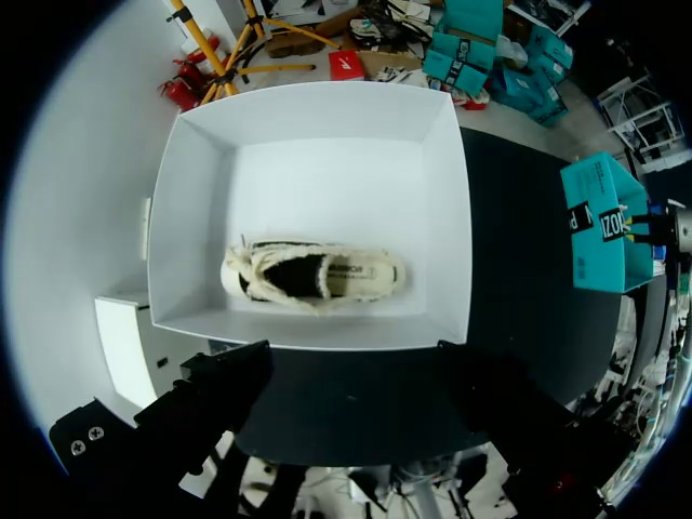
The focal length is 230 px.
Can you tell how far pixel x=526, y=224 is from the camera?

About 34.6 cm.

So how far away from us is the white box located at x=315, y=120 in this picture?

Approximately 28.6 cm.

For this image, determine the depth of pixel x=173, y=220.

The depth is 24.5 cm.

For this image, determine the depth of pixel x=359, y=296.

Roughly 28.7 cm from the viewpoint.

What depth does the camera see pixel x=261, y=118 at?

26.5 cm from the camera.

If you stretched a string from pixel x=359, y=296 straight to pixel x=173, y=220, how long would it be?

It's about 28.5 cm.

